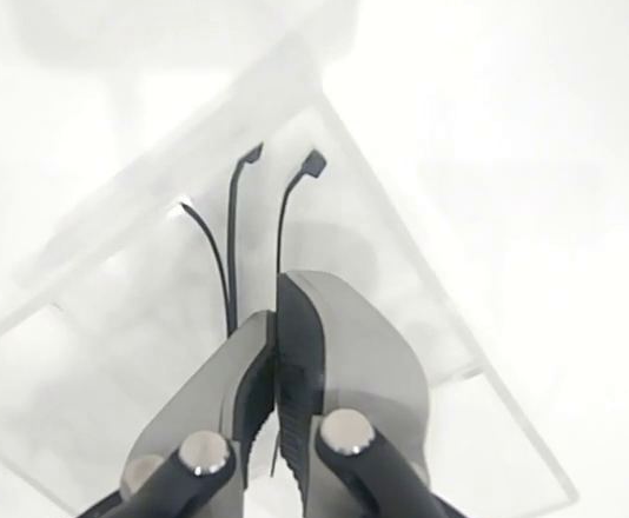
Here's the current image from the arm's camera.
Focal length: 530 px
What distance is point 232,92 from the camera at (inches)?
4.3 in
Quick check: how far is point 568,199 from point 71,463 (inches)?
6.1 in
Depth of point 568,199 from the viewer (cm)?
12.1 cm
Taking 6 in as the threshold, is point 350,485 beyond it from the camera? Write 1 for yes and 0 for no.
0
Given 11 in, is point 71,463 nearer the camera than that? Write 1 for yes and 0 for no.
1
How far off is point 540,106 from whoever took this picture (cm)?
11.3 cm
